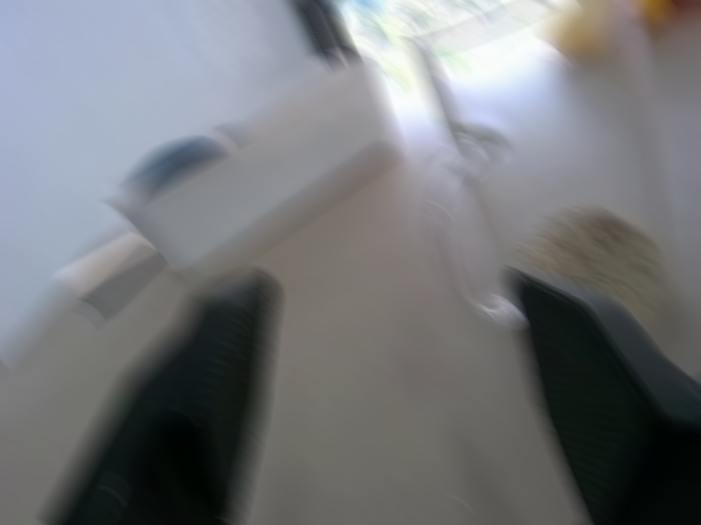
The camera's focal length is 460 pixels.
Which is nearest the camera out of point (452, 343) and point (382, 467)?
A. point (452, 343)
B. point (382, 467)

B. point (382, 467)

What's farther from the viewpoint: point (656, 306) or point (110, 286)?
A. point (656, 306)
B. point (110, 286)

B. point (110, 286)

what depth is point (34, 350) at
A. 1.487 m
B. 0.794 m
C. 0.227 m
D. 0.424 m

D. 0.424 m

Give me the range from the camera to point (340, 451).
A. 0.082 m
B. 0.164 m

B. 0.164 m

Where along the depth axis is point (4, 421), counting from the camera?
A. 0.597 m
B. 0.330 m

B. 0.330 m

